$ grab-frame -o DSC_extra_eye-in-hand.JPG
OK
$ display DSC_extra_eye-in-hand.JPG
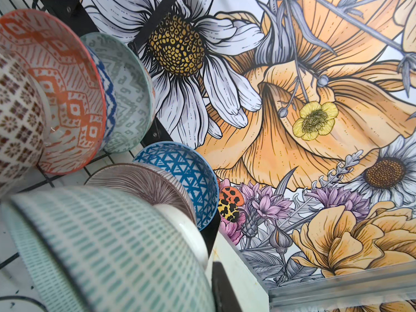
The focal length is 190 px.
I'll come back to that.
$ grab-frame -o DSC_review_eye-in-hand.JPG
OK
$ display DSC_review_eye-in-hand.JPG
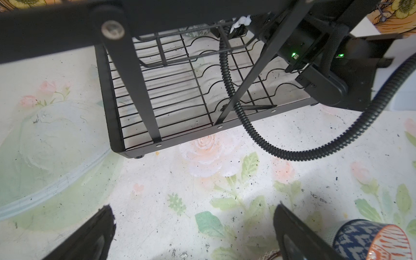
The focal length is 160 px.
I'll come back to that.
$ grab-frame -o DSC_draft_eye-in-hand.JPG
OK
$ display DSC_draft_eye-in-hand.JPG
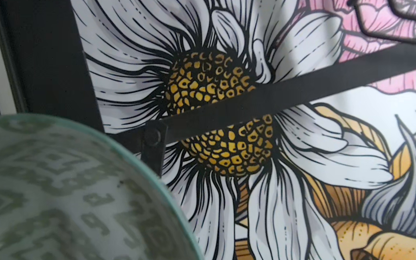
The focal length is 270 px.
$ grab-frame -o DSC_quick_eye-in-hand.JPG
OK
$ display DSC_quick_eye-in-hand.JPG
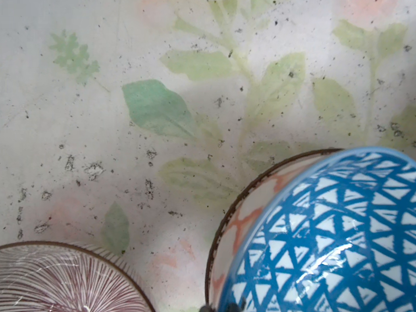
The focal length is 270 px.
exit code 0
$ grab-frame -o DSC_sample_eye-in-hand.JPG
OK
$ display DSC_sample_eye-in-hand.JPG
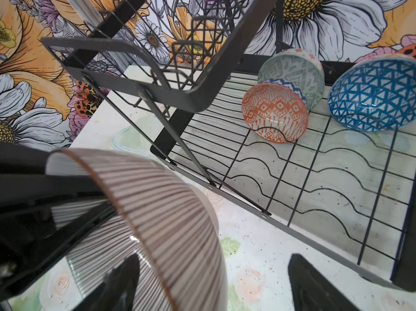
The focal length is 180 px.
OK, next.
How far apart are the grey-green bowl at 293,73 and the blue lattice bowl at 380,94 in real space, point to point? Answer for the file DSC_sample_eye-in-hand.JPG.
14.1 cm
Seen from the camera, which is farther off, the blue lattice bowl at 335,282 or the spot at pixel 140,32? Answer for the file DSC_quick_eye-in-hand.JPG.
the spot at pixel 140,32
